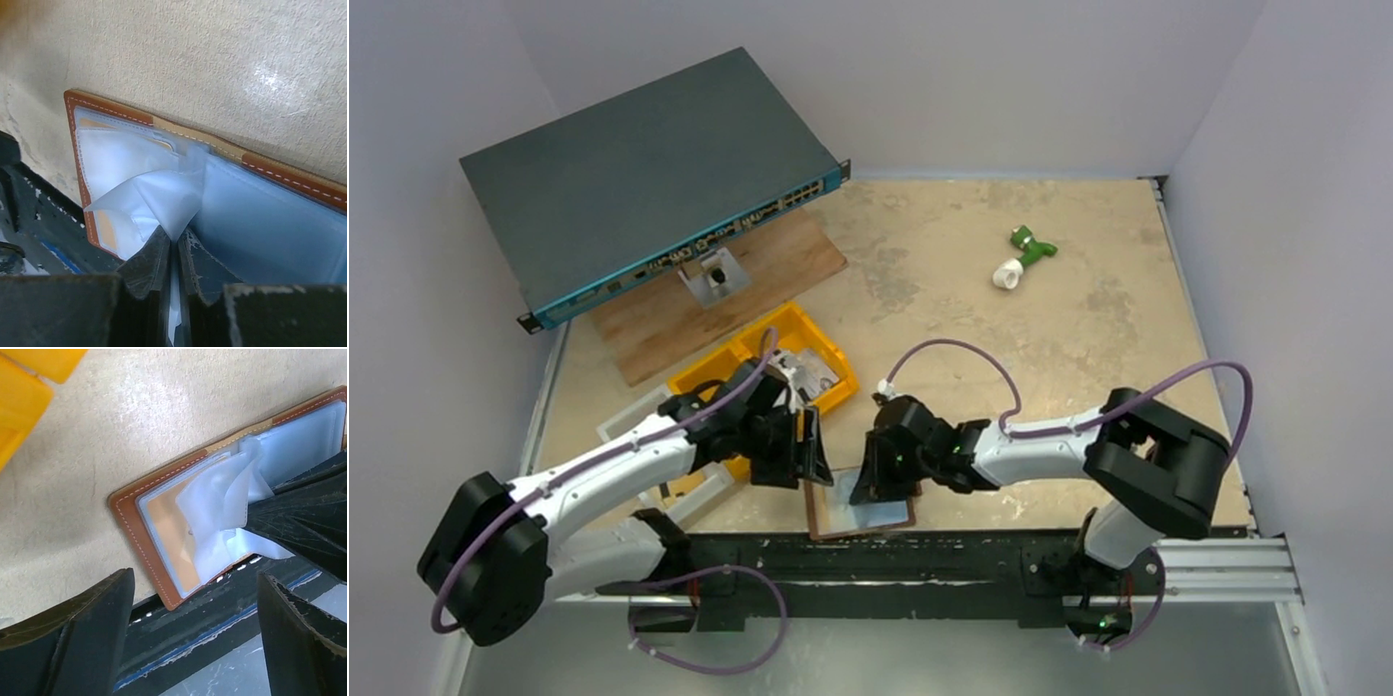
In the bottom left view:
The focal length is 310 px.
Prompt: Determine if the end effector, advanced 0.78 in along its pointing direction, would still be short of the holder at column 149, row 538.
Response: Yes.

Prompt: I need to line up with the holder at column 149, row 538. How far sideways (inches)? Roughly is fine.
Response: 1 to the left

